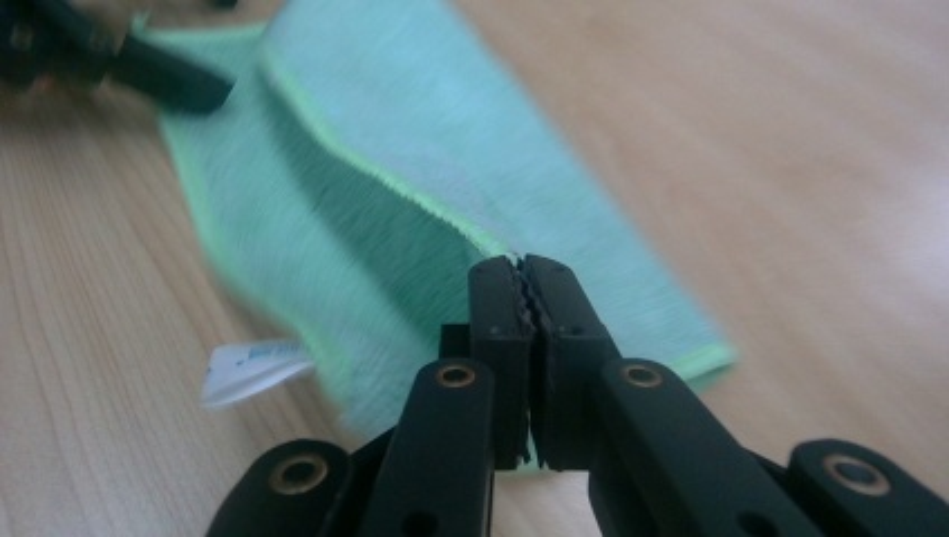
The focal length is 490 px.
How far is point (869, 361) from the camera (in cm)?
16.5
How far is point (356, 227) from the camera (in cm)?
18.6
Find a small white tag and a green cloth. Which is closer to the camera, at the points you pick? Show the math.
Small white tag: pixel (251, 365), depth ~ 16.4 cm
Green cloth: pixel (392, 139), depth ~ 21.0 cm
Comparison: 16.4 < 21.0
Closer: small white tag
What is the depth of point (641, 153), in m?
0.21
